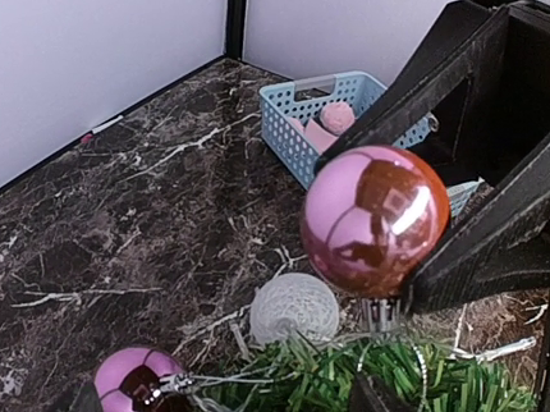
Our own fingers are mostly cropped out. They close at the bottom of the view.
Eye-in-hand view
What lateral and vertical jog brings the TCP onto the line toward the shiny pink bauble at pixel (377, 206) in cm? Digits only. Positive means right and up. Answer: [3.3, 4.3]
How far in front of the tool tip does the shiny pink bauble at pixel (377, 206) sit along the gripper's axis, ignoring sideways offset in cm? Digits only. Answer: 1.7
